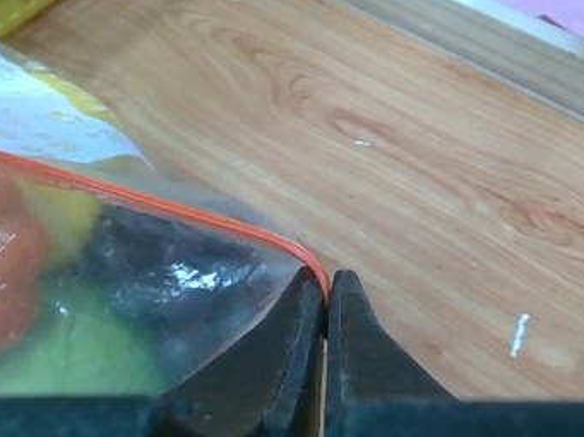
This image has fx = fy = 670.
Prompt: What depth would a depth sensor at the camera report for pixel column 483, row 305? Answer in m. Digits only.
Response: 0.37

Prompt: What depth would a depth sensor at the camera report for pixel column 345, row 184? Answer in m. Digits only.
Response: 0.42

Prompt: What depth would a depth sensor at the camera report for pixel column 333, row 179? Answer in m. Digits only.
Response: 0.42

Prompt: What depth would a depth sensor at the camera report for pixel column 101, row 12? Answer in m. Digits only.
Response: 0.51

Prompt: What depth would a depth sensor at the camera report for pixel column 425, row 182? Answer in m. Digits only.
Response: 0.41

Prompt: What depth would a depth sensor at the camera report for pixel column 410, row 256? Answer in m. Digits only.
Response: 0.39

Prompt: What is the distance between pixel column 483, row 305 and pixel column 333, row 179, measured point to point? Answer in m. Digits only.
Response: 0.12

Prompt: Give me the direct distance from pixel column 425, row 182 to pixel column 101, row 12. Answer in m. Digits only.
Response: 0.28

